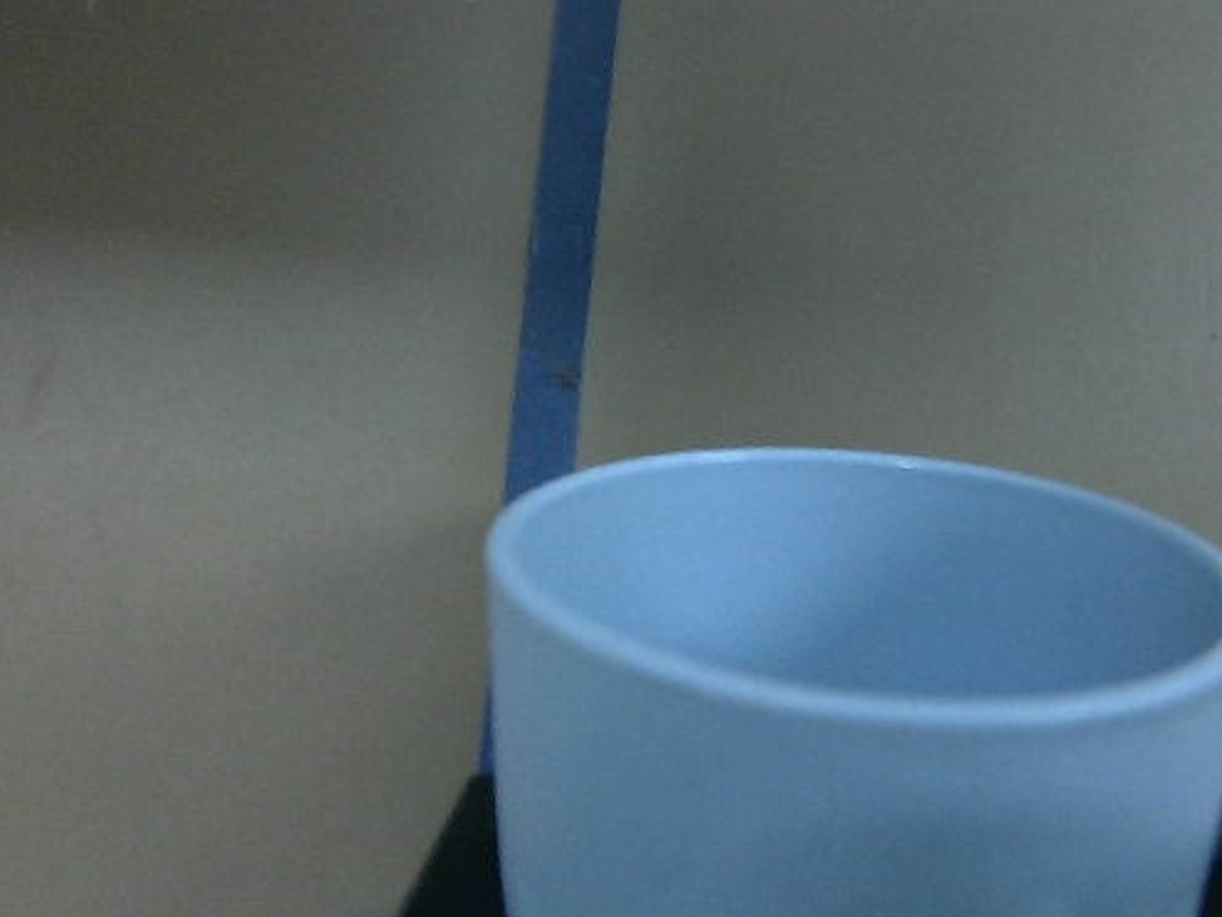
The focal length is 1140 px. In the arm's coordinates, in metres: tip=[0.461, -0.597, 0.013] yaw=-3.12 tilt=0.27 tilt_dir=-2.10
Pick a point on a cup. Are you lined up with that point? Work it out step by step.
Cup: pixel (863, 738)
Where the gripper would land: (829, 807)
Gap right in the picture ≈ -0.007 m, after correcting for the viewing angle (in raw pixels, the point is right of the landing spot)
Gap up in the picture ≈ 0.019 m
Picture right, in the arm's axes = (cos(yaw), sin(yaw)) = (cos(-3.12), sin(-3.12)) = (-1.000, -0.022)
Picture up, in the arm's axes = (-sin(yaw), cos(yaw)) = (0.022, -1.000)
Move = gap right × picture right + gap up × picture up = -0.007 × (-1.000, -0.022) + 0.019 × (0.022, -1.000) = (0.007, -0.019) m
Target = tip + move = (0.461, -0.597) + (0.007, -0.019) = (0.468, -0.616) m
Length of the move = √(0.007² + (-0.019)²) = 0.02025 m
Lined up (within 0.02 m)? 0.02025 ≥ 0.02, so no
